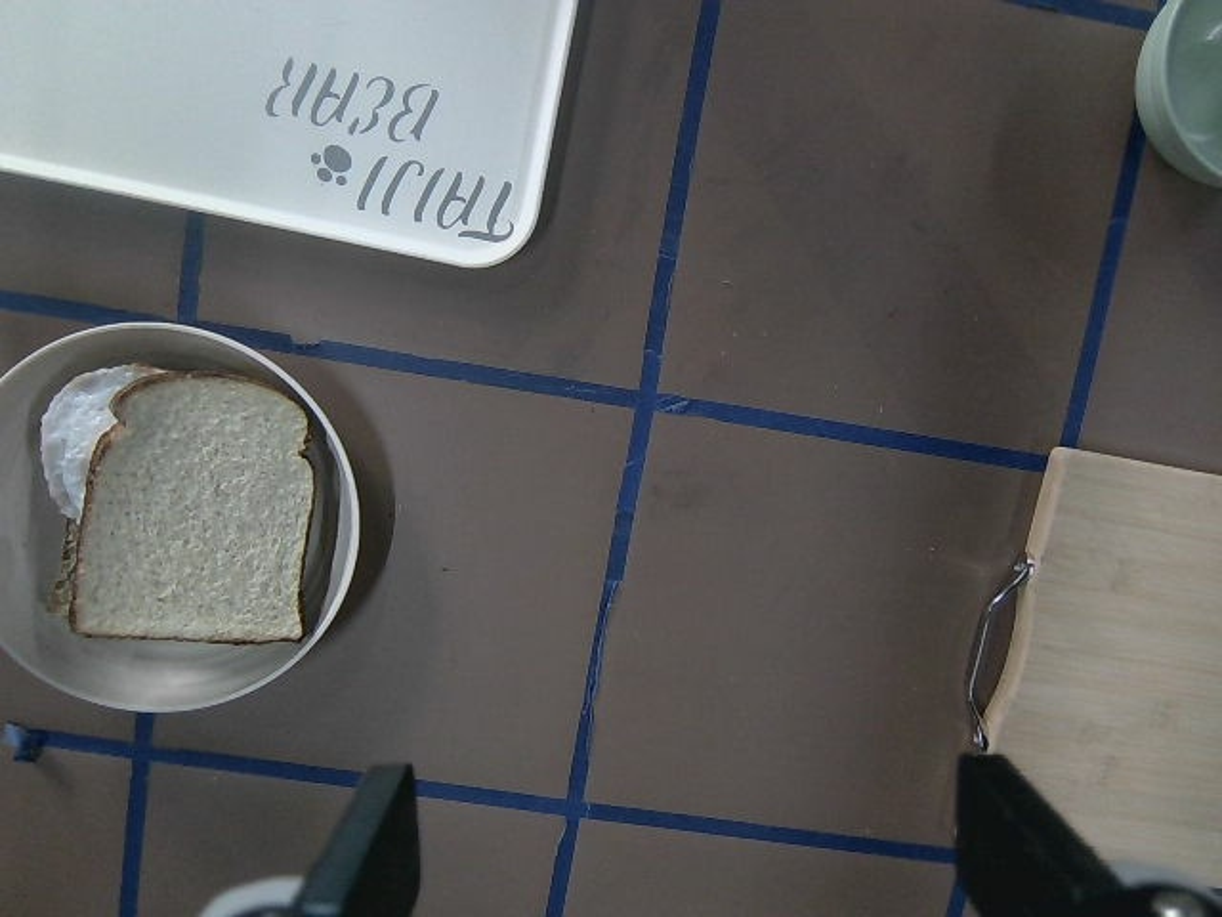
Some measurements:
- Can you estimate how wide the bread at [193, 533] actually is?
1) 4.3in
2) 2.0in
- 1) 4.3in
